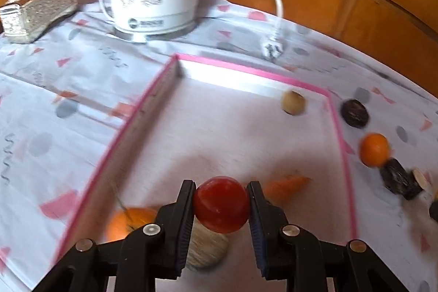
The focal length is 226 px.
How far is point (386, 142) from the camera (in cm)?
20.2
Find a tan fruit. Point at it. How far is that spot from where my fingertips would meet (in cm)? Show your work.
Where the fingertips would meet: pixel (218, 186), depth ≈ 13.1 cm
Tan fruit: pixel (293, 101), depth ≈ 23.3 cm
Ahead = object depth − fingertip depth = 23.3 − 13.1 = 10.2 cm
Right of the fingertips ≈ 7.9 cm
Down from the fingertips ≈ -6.2 cm
Total distance = √(ahead² + right² + down²) = √(10.2² + 7.9² + (-6.2)²) = 14.3 cm
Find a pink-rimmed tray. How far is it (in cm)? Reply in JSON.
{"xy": [250, 72], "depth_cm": 24.9}
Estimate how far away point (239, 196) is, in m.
0.11
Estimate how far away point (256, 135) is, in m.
0.22
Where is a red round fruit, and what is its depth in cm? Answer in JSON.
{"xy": [220, 204], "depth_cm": 10.1}
